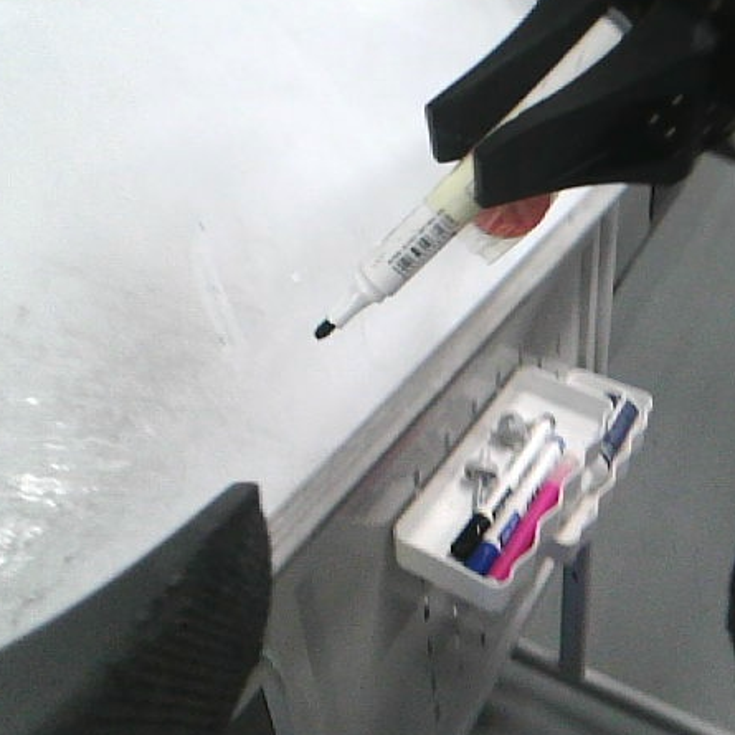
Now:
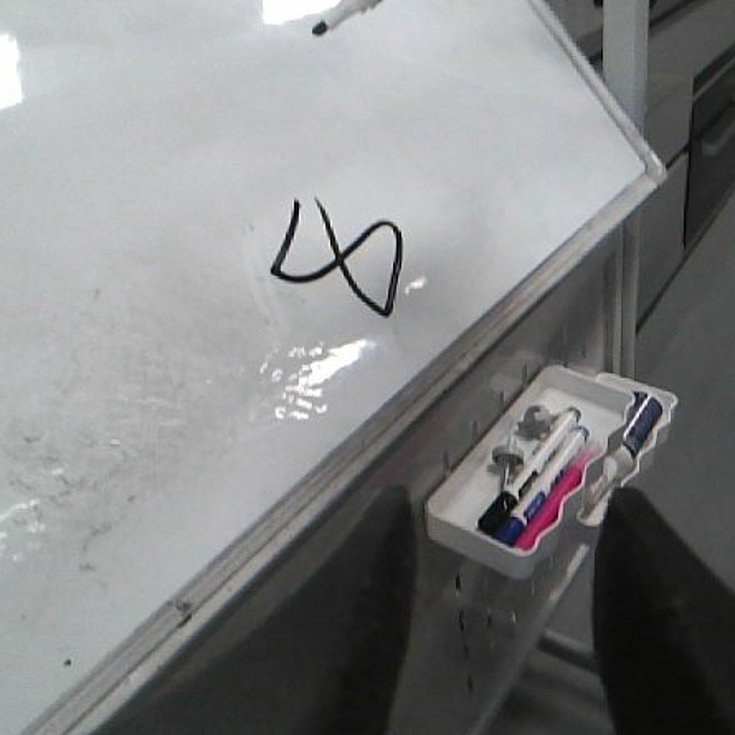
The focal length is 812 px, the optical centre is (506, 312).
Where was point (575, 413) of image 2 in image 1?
[550, 421]
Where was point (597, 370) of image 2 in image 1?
[570, 367]
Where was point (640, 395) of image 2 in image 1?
[615, 398]
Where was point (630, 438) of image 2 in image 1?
[605, 445]
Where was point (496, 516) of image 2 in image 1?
[469, 541]
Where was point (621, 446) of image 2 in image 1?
[598, 457]
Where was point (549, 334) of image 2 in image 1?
[523, 328]
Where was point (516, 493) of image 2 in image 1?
[489, 514]
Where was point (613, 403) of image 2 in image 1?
[589, 409]
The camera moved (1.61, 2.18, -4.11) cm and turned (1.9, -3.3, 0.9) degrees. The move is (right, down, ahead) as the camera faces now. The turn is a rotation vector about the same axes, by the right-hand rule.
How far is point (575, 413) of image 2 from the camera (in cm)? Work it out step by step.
Same point in image 1: (550, 421)
Lens distortion: small
Corrected for the turn = (550, 421) rotated by (-1.9, 3.3, -0.9) degrees = (599, 448)
Shift in y = 448 - 413 = 35 px
Pixels from centre = 448 - 312 = 136 px
Depth = (focal length · move down - pixels from centre · move ahead) / shift = (812 · 2.18 - 136 · (-4.11)) / 35 = (1770.16 - (-558.96)) / 35 = 2329.12 / 35 = 66.5 cm
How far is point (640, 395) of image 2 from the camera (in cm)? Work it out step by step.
Same point in image 1: (615, 398)
Lens distortion: small
Corrected for the turn = (615, 398) rotated by (-1.9, 3.3, -0.9) degrees = (665, 424)
Shift in y = 424 - 395 = 29 px
Pixels from centre = 424 - 312 = 112 px
Depth = (focal length · move down - pixels from centre · move ahead) / shift = (812 · 2.18 - 112 · (-4.11)) / 29 = (1770.16 - (-460.32)) / 29 = 2230.48 / 29 = 76.9 cm
